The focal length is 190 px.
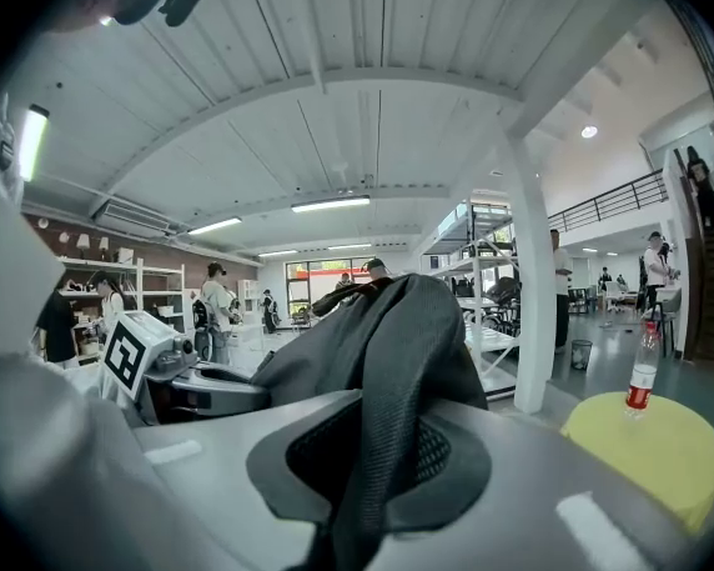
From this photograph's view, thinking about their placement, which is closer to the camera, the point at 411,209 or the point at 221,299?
the point at 221,299

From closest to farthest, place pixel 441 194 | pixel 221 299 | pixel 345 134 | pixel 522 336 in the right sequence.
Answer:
pixel 522 336, pixel 345 134, pixel 221 299, pixel 441 194

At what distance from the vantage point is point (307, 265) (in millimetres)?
5314

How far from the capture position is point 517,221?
50.43 inches

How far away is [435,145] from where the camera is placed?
1.837m

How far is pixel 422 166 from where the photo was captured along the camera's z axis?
2.273 metres

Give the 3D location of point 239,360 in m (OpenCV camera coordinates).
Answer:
(-1.638, 1.005, 2.271)

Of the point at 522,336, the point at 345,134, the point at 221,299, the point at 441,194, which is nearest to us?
the point at 522,336

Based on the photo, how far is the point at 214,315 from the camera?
2095 millimetres

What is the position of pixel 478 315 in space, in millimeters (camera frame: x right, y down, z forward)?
(1033, 249, 1396)

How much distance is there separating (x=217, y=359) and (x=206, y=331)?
384 mm

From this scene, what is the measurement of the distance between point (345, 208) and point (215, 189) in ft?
7.304

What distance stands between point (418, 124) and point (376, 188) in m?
1.345

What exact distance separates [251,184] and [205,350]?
2362 mm

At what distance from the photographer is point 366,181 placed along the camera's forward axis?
8.788 feet

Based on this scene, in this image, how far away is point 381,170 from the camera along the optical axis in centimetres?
239.7

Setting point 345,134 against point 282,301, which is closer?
point 345,134

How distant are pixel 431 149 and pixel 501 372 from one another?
9.131 ft

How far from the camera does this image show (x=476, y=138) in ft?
5.227

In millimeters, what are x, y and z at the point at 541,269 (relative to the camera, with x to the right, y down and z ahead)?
(1477, -153, 1118)

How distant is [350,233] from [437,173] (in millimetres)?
2626

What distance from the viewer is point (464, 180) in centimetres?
220.8

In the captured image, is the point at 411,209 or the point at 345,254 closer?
the point at 411,209
